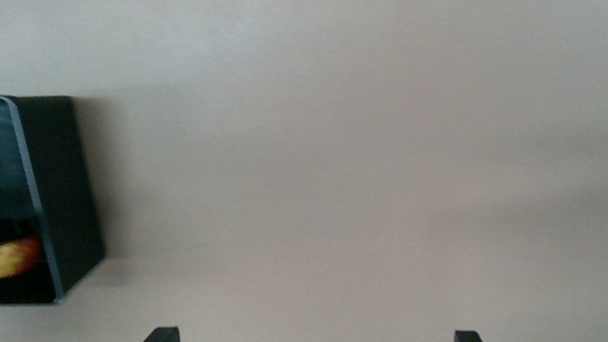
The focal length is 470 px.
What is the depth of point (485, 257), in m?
0.574
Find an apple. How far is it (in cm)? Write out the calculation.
Position in the image: (10, 259)
Edges: (0, 245), (11, 277)
Size in pixels = √((11 - 0)² + (277 - 245)²) = 34 px
Physical size ≈ 4.2 cm
Depth = focal length × physical size / size in pixels = 470 × 4.2 / 34 = 58.1 cm
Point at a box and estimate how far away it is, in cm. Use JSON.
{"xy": [26, 167], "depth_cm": 49.2}
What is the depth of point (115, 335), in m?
0.656
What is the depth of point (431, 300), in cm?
59.6
